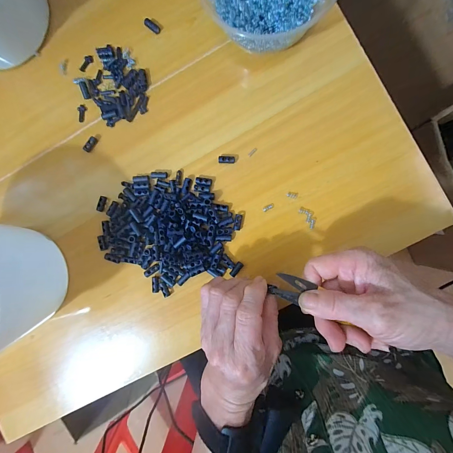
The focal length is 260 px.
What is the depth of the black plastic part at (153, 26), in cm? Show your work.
Opposite edges: (144, 19), (160, 32)
Real size: about 2.4 cm
Apparent size = sqrt((160 - 144)^2 + (32 - 19)^2) = 21 px
Depth = focal length * real size / apparent size = 260 * 2.4 / 21 = 29.7 cm
